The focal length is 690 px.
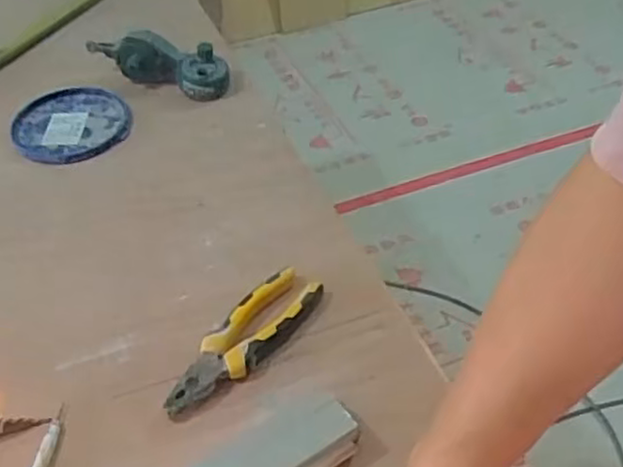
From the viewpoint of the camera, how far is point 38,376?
2.064ft

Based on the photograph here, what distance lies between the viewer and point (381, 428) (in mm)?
595

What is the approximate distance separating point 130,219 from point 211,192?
0.336 feet

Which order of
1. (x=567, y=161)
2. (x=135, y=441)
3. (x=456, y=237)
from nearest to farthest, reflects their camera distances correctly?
1. (x=135, y=441)
2. (x=456, y=237)
3. (x=567, y=161)

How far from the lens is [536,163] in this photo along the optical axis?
199.1cm

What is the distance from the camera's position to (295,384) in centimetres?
62.7

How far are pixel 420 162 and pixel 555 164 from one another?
371mm

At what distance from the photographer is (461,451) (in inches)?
16.05

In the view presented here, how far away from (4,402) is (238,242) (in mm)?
290

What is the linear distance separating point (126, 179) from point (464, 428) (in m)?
0.547

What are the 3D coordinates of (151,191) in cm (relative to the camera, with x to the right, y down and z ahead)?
(-18.9, -5.0, 80.9)

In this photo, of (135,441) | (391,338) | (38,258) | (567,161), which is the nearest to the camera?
(135,441)

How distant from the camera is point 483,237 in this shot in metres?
1.785

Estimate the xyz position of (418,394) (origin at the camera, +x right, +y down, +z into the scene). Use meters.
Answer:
(0.093, 0.141, 0.617)

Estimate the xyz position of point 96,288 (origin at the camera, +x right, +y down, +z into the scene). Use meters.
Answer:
(-0.223, 0.057, 0.705)

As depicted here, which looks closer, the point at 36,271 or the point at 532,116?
the point at 36,271

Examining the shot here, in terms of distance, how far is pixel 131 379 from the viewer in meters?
0.633

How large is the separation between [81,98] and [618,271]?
2.471 ft

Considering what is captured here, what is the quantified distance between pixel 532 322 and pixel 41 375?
447mm

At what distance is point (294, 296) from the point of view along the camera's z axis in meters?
0.698

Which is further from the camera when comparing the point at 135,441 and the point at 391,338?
the point at 391,338

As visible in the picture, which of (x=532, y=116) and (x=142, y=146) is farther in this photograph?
(x=532, y=116)

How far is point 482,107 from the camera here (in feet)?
7.269
